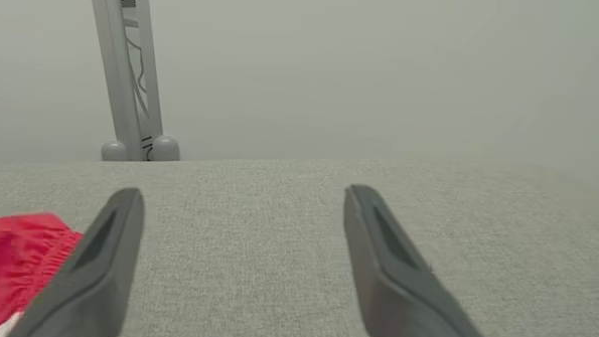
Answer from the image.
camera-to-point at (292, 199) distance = 368 millimeters
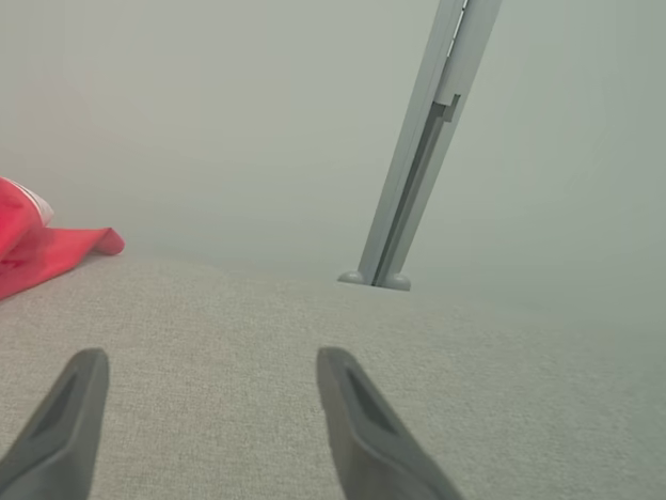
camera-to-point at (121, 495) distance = 212 millimeters
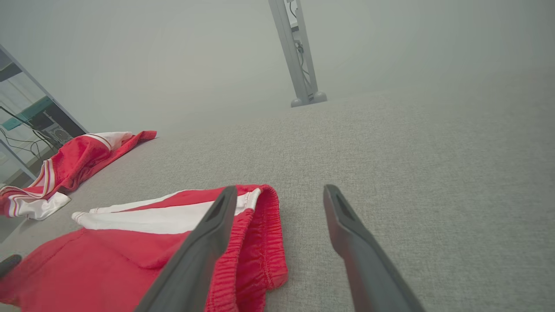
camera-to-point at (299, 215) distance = 202 millimeters
